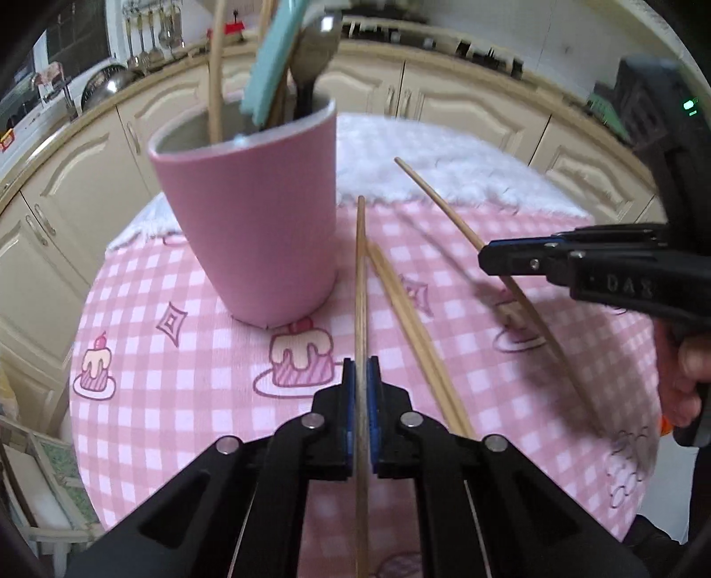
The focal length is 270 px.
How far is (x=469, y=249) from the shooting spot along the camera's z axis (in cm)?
20.0

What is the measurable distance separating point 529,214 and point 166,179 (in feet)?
0.98

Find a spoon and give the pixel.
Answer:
[313, 49]

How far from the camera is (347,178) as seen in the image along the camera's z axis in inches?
9.10

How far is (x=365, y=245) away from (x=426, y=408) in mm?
115

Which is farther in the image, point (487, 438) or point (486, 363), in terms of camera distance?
point (486, 363)

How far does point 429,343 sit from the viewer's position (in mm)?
153

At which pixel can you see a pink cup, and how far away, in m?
(253,222), 0.091 m

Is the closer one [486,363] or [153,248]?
[486,363]

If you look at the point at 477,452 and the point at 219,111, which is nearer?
the point at 477,452

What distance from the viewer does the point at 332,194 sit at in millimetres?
115

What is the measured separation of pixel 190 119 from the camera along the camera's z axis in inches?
3.67

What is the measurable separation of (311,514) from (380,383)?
79 mm

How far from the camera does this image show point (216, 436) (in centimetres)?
11.7

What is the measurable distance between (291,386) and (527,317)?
164mm

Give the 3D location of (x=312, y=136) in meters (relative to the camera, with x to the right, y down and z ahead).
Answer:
(-0.015, -0.053, 0.078)

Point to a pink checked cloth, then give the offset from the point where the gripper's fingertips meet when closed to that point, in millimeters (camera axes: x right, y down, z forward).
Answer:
(177,378), offset (-106, 13, 0)

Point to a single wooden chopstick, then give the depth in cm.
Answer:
[360, 276], 16.7 cm

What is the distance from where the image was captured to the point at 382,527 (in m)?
0.10

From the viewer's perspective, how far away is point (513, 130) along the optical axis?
0.54 meters

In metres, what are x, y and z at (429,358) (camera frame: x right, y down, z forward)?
(0.040, 0.034, 0.149)

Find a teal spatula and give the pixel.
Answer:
[276, 58]
